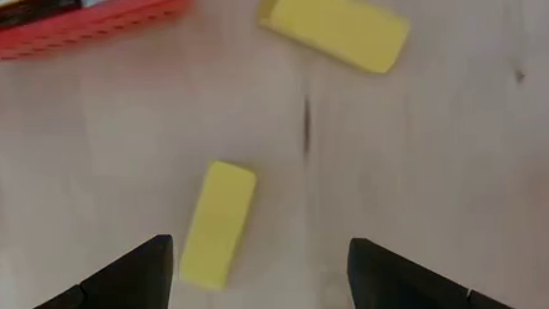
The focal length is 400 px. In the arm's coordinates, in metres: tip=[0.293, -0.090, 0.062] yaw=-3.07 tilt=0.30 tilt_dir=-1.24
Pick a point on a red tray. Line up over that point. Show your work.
Red tray: pixel (31, 11)
Spot straight below the gripper: (257, 216)
Gap right in the picture ≈ -0.094 m
Gap up in the picture ≈ 0.088 m
Picture right, in the arm's axes = (cos(yaw), sin(yaw)) = (cos(-3.07), sin(-3.07)) = (-0.997, -0.072)
Picture up, in the arm's axes = (-sin(yaw), cos(yaw)) = (0.072, -0.997)
Move = gap right * picture right + gap up * picture up = -0.094 * (-0.997, -0.072) + 0.088 * (0.072, -0.997) = (0.100, -0.081) m
New position = tip + move = (0.293, -0.090) + (0.100, -0.081) = (0.393, -0.171) m
Distance to move = sqrt(0.100^2 + (-0.081)^2) = 0.129 m
Lined up before moving (within 0.02 m)? 0.129 >= 0.02, so no
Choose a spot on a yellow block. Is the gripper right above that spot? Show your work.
Yellow block: pixel (218, 224)
Spot straight below the gripper: (257, 216)
Gap right in the picture ≈ -0.017 m
Gap up in the picture ≈ -0.003 m
Picture right, in the arm's axes = (cos(yaw), sin(yaw)) = (cos(-3.07), sin(-3.07)) = (-0.997, -0.072)
Picture up, in the arm's axes = (-sin(yaw), cos(yaw)) = (0.072, -0.997)
Move = gap right * picture right + gap up * picture up = -0.017 * (-0.997, -0.072) + (-0.003) * (0.072, -0.997) = (0.017, 0.004) m
New position = tip + move = (0.293, -0.090) + (0.017, 0.004) = (0.310, -0.086) m
Distance to move = sqrt(0.017^2 + 0.004^2) = 0.017 m
Lined up (within 0.02 m)? 0.017 < 0.02, so yes
